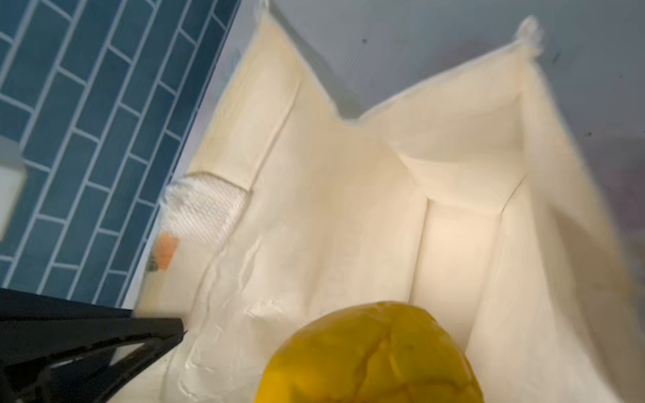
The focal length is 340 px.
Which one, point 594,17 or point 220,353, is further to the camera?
point 594,17

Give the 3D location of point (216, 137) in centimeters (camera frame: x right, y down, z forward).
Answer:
(-5.1, -2.8, 18.6)

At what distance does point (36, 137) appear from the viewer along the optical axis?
0.54 m

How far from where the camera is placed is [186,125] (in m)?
0.70

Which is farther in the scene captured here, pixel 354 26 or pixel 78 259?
pixel 78 259

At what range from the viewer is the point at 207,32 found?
699 millimetres

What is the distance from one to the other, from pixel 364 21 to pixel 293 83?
0.41 m

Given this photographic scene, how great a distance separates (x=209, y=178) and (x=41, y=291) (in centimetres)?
54.9

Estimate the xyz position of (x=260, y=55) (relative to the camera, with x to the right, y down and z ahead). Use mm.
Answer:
(-26, -60, 170)

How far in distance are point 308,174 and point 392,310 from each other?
144 millimetres

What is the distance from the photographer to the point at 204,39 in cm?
70.0

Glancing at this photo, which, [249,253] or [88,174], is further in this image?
[88,174]

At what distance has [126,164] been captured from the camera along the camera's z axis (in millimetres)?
634

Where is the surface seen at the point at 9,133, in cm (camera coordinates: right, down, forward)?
(-39.4, -7.6, 51.4)

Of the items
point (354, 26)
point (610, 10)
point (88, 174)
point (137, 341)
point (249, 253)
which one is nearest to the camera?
point (137, 341)

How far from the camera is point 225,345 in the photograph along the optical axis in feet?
0.77

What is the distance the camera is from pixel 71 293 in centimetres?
60.5

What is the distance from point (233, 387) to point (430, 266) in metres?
0.22

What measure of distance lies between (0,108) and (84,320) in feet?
1.57

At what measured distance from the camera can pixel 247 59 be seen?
6.75 inches

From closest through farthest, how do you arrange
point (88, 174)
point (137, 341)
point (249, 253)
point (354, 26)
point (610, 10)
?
point (137, 341), point (249, 253), point (610, 10), point (354, 26), point (88, 174)

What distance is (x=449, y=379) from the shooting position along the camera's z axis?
0.237ft

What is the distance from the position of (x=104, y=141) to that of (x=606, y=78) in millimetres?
691
